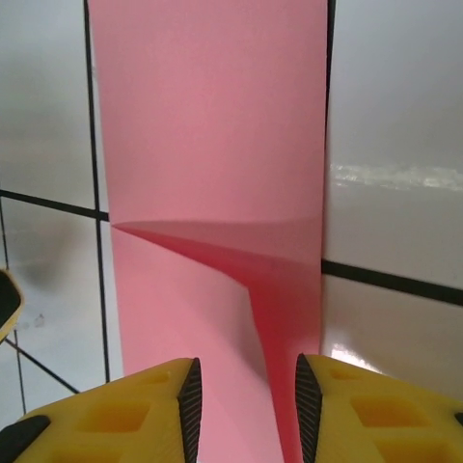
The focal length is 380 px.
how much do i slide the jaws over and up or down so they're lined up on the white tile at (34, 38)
Left: 9.5 cm; up: 7.6 cm
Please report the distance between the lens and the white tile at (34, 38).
16.9 cm
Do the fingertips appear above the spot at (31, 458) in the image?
Yes
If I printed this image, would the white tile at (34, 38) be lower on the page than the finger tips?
No
